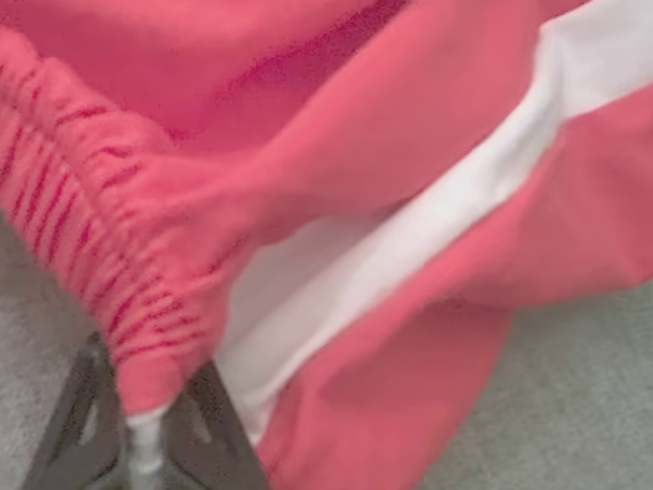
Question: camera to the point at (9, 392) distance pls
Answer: 4.2 inches

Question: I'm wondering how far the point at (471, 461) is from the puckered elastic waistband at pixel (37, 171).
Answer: 4.2 inches

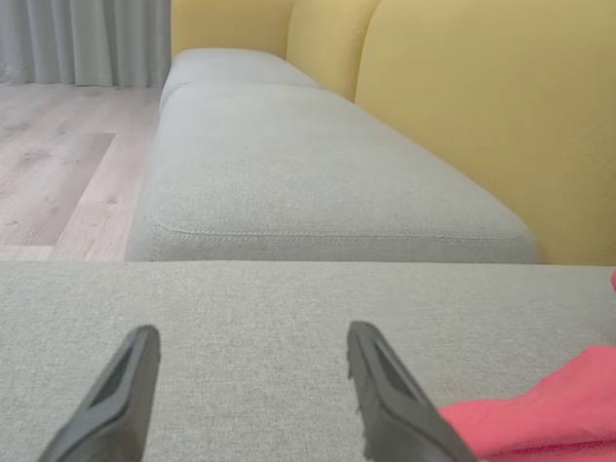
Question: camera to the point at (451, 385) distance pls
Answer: 11.3 inches

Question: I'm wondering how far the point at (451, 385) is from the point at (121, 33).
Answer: 145.6 inches

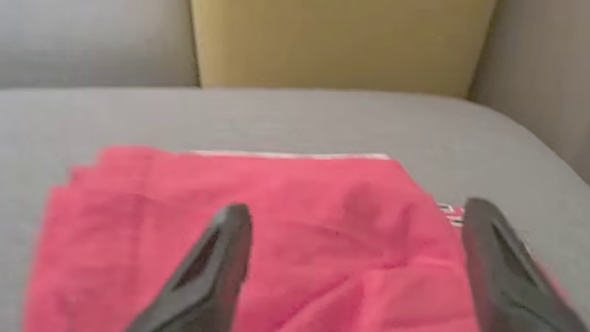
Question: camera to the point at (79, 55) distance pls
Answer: 21.8 inches

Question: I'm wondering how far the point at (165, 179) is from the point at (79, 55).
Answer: 16.1 inches

